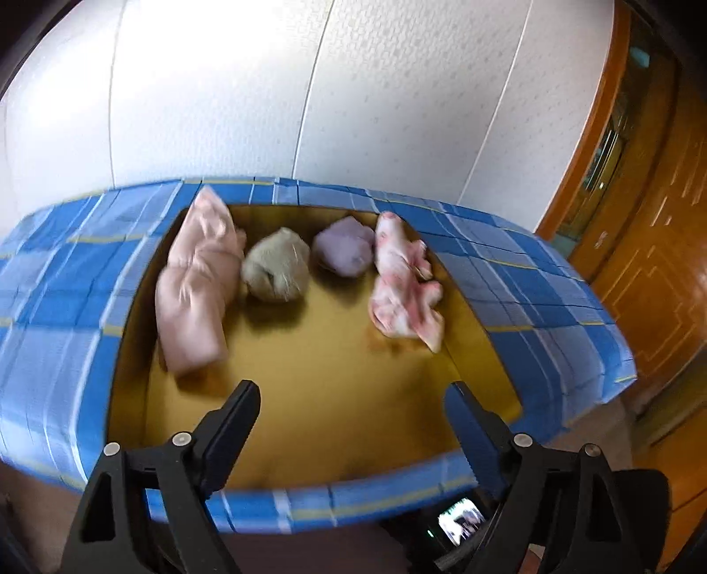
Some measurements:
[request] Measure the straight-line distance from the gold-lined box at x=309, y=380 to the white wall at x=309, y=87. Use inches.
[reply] 18.8
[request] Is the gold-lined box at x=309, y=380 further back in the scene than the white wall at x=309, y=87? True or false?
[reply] False.
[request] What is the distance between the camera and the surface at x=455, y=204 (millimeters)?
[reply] 615
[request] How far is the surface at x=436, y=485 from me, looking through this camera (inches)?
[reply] 7.5
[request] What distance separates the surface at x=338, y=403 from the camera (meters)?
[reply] 0.202
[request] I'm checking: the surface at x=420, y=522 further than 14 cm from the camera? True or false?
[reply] True.
